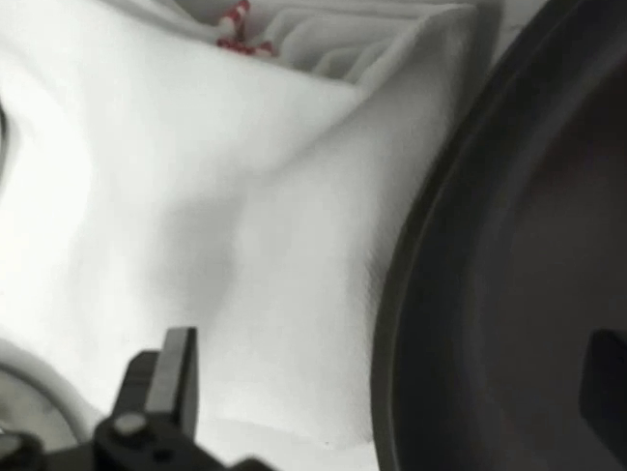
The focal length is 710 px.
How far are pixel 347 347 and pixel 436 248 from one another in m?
0.074

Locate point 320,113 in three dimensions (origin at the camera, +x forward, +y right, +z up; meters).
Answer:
(0.233, 0.002, 0.039)

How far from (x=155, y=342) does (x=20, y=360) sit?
58 mm

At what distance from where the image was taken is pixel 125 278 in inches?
10.22

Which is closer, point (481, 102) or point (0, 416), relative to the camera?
point (481, 102)

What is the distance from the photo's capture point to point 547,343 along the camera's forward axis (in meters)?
0.256

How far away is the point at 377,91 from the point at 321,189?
37 mm

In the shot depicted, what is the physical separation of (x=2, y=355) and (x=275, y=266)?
119 mm

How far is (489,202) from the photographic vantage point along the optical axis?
22.7 cm

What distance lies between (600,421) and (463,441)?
0.320ft

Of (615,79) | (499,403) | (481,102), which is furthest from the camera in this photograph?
(499,403)

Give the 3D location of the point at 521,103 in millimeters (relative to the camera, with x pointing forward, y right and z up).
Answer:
(210, 59, 37)

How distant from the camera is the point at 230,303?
0.261m

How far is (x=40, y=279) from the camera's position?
0.858 ft

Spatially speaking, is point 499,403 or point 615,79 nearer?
point 615,79

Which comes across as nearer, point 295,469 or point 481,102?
point 481,102

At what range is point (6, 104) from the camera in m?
0.227

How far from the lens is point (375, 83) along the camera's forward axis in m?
0.225

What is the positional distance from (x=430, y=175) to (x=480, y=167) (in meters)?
0.023

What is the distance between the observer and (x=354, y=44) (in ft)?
0.736

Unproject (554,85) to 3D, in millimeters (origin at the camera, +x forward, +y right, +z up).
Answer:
(213, 69, 43)

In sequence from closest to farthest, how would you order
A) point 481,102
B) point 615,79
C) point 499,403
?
point 481,102 < point 615,79 < point 499,403

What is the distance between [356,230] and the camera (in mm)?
247
